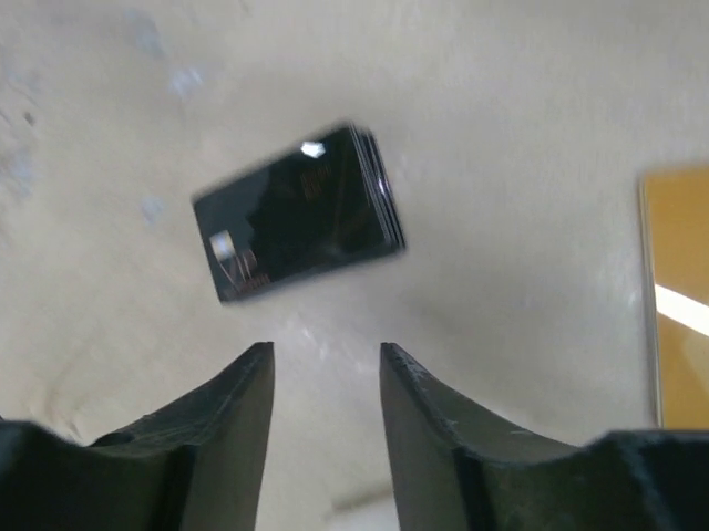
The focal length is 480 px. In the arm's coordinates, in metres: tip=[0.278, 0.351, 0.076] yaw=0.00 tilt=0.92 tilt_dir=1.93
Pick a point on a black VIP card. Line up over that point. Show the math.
Black VIP card: pixel (297, 220)
Spot straight below the gripper: (388, 337)
Offset right in the picture ≈ -0.036 m
Offset up in the picture ≈ 0.050 m
Picture right, in the arm's axes = (cos(yaw), sin(yaw)) = (cos(0.00), sin(0.00)) = (1.000, 0.000)
Picture up, in the arm's axes = (-sin(yaw), cos(yaw)) = (0.000, 1.000)
Move = offset right * picture right + offset up * picture up = -0.036 * (1.000, 0.000) + 0.050 * (0.000, 1.000) = (-0.036, 0.050) m
New position = tip + move = (0.278, 0.351) + (-0.036, 0.050) = (0.242, 0.401) m
Distance to move = sqrt((-0.036)^2 + 0.050^2) = 0.062 m
Lined up before the move (within 0.02 m)? 0.062 >= 0.02, so no
